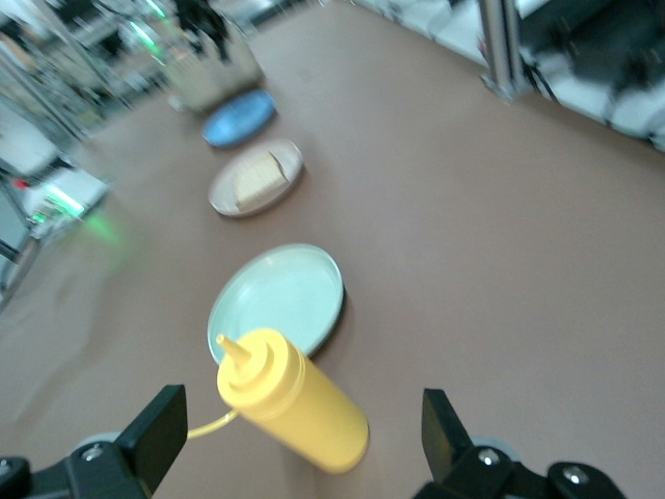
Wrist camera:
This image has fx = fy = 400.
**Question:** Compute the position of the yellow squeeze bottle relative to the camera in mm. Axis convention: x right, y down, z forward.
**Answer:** [-45, 89, 273]

